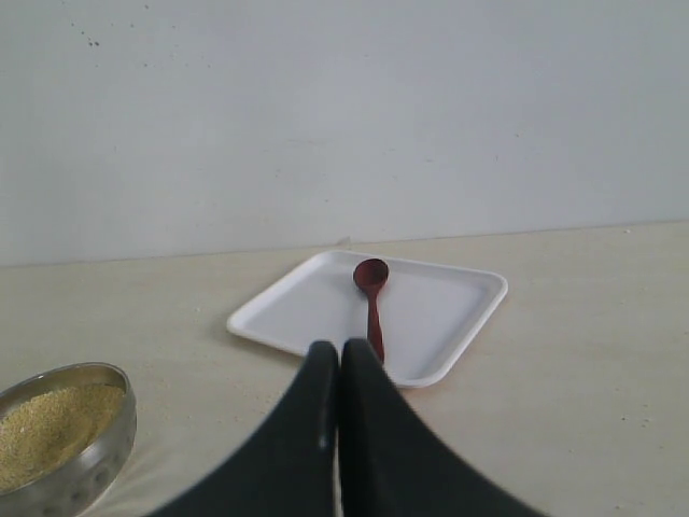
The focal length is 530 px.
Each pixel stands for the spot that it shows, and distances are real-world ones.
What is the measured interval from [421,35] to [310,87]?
14.2 cm

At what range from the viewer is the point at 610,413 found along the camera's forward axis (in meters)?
0.38

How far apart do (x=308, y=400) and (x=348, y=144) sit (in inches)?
23.12

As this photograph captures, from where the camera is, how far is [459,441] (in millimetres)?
383

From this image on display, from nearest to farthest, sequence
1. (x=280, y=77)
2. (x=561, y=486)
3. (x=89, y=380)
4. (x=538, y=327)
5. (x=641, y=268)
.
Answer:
(x=561, y=486)
(x=89, y=380)
(x=538, y=327)
(x=641, y=268)
(x=280, y=77)

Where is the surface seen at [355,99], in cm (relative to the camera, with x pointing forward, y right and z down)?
(63.0, 1.6, -16.1)

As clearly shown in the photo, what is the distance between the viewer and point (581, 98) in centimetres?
57.7

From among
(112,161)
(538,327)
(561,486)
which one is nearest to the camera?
(561,486)

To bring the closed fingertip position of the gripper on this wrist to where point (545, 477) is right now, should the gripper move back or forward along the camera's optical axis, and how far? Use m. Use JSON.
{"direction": "forward", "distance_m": 0.223}

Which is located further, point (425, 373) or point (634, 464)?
point (425, 373)

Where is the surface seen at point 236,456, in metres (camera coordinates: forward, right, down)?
(0.073, -0.014, 0.030)

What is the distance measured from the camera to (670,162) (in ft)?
1.93

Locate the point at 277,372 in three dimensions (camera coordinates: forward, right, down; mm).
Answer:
(499, -61, 128)

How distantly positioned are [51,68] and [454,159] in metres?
0.53

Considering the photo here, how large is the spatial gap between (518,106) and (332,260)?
0.943ft

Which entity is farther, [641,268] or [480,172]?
[480,172]

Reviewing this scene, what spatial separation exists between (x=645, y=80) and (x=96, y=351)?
65.7 centimetres

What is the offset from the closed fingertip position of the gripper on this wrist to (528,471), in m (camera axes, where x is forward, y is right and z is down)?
(0.229, 0.122, 0.122)

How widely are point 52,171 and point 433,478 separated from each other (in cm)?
83.4

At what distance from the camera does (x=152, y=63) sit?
660 millimetres

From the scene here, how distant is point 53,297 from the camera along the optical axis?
0.76m

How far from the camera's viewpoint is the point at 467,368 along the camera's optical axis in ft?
1.48

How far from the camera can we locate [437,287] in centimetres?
57.8

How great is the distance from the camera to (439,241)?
68.7 cm

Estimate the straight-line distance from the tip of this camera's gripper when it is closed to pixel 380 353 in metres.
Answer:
0.37

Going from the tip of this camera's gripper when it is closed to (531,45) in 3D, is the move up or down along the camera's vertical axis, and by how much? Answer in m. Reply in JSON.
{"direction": "up", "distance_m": 0.231}
